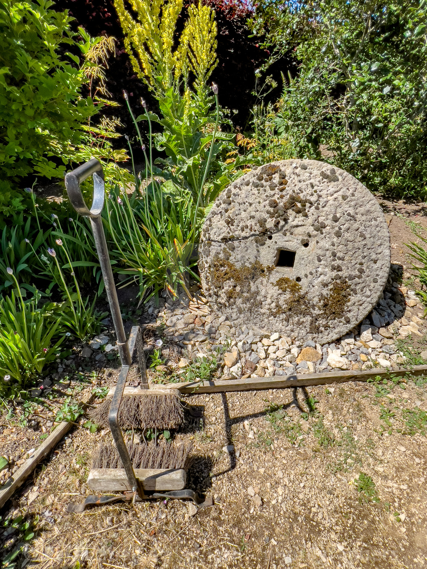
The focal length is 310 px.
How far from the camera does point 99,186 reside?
1.18 meters

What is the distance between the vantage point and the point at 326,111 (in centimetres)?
380

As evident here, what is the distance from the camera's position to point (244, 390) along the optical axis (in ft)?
7.49

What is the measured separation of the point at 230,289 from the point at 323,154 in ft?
12.7

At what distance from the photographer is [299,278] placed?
2.48 m

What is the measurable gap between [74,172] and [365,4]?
3.82 m

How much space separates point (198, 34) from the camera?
2.80 metres

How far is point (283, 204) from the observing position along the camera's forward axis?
93.7 inches

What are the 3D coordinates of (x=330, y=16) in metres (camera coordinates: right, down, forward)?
(1.27, -2.90, 3.38)

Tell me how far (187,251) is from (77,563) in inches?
85.4

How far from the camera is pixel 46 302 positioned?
2.82 m

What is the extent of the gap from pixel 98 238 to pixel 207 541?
1561 mm

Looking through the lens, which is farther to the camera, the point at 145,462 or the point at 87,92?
the point at 87,92

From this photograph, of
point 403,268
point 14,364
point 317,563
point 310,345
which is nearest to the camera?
point 317,563

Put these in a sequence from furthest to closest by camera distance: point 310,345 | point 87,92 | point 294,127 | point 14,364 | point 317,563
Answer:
point 87,92 > point 294,127 > point 310,345 > point 14,364 > point 317,563

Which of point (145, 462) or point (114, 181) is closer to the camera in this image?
point (145, 462)

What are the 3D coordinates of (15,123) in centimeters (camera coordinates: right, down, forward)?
(-160, -130, 251)

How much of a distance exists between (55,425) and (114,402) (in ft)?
3.64

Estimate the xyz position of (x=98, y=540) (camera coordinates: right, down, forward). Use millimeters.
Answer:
(-574, 1276, 1552)

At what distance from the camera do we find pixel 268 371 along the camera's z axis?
2.38 m

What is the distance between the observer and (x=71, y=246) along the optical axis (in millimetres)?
2854

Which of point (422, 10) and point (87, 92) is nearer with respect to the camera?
point (422, 10)

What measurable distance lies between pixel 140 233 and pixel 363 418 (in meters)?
2.25
